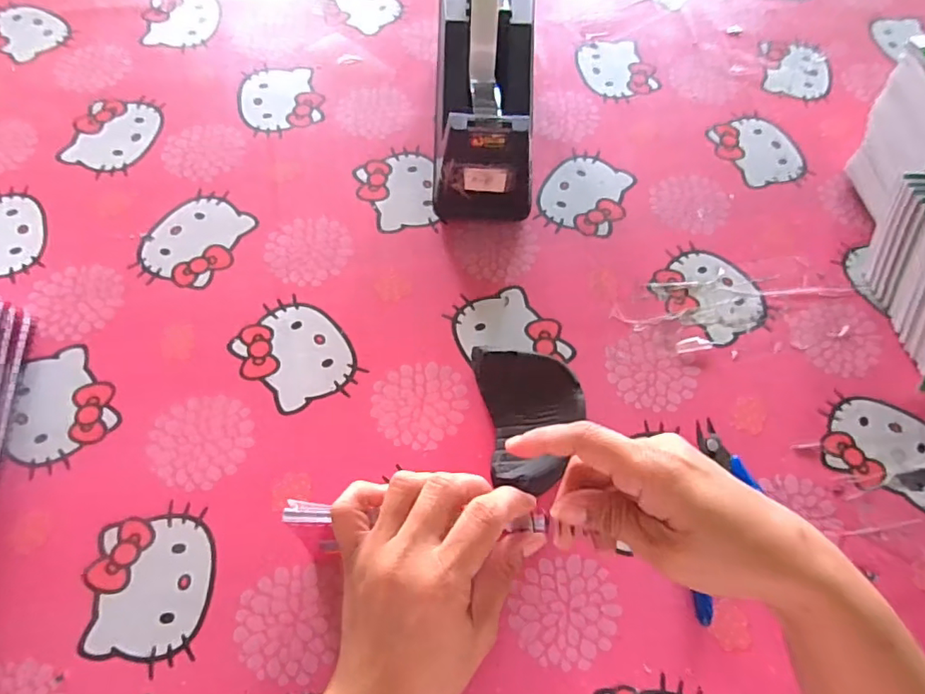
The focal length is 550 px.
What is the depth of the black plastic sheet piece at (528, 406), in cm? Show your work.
Endpoints: (533, 352), (533, 496)
Real size ≈ 9.6 cm
Size in pixels = 496 − 352 = 144 px
Depth = focal length × real size ÷ size in pixels = 550 × 9.6 ÷ 144 = 36.7 cm
